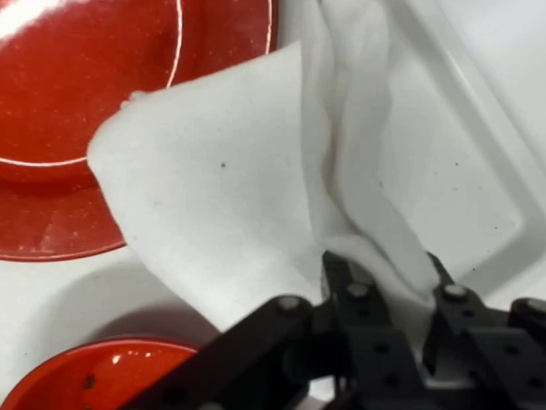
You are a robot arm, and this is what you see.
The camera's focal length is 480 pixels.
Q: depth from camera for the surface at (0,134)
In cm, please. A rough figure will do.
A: 26 cm.
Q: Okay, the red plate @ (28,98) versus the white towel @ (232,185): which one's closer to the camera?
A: The white towel.
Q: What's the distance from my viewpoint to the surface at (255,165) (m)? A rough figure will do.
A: 0.18 m.
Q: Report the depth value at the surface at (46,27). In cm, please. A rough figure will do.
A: 25 cm.
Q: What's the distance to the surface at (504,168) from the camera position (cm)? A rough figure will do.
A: 27 cm.
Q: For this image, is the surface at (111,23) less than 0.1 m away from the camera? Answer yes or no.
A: No.
